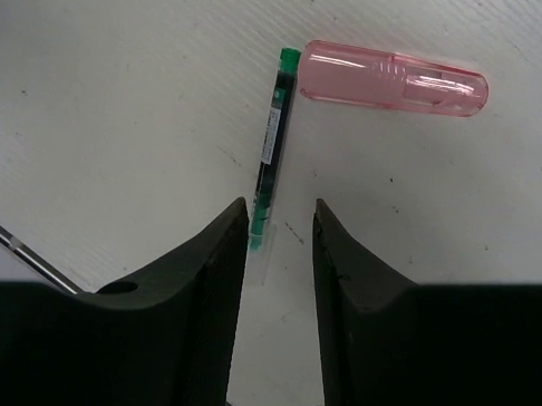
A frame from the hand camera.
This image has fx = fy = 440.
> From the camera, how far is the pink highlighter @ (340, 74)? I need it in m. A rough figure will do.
Roughly 0.20 m.
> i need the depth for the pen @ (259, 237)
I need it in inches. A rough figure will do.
Roughly 10 in.
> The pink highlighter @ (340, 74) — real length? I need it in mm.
I'd say 86 mm.
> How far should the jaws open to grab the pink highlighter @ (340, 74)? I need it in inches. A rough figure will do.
Just about 1 in.
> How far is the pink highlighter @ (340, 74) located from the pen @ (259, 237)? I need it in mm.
I get 105 mm.
